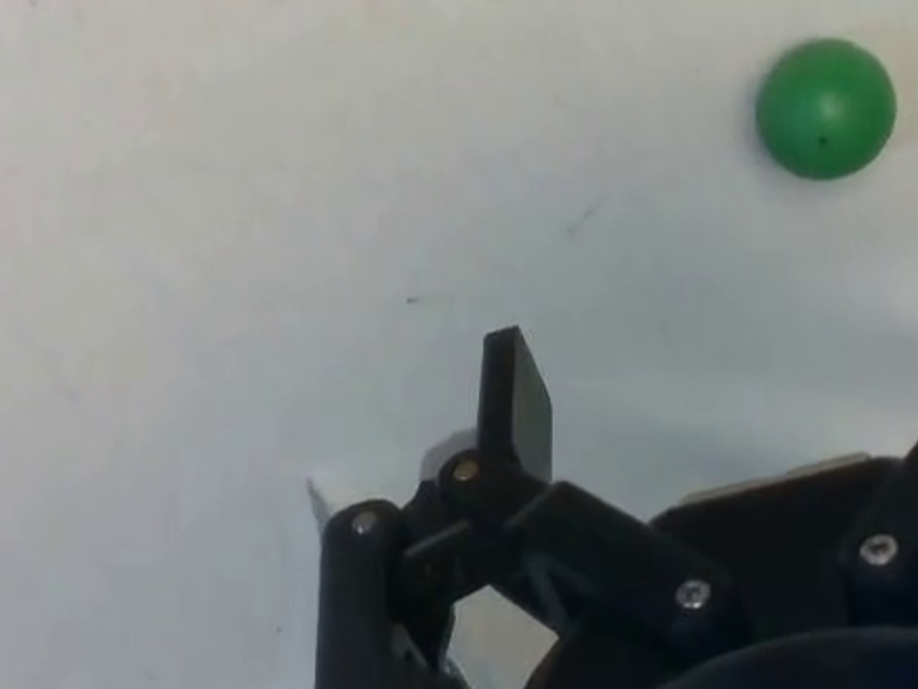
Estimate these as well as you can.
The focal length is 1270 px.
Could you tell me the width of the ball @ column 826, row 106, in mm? 44
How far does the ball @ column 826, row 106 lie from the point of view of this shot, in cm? 39.8
